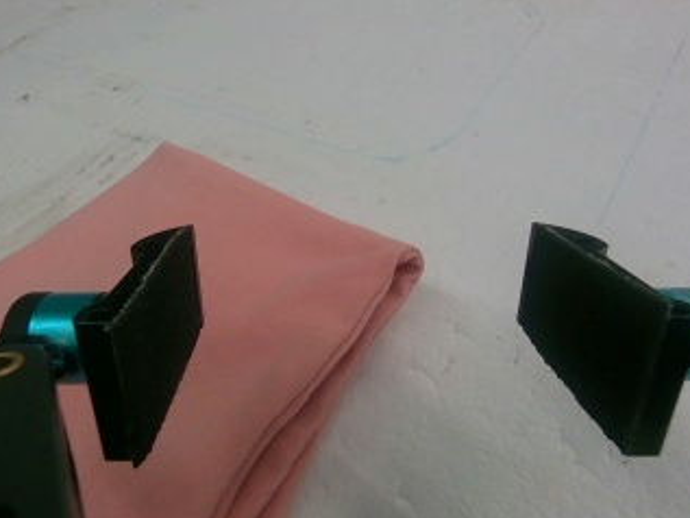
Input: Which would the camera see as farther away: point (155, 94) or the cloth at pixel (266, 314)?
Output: point (155, 94)
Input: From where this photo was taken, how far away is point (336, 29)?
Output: 32.1 centimeters
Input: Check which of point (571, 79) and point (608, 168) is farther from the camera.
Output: point (571, 79)
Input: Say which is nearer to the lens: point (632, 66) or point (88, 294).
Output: point (88, 294)
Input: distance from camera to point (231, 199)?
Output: 21.6 centimeters
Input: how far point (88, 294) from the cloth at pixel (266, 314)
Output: 9.5 centimeters
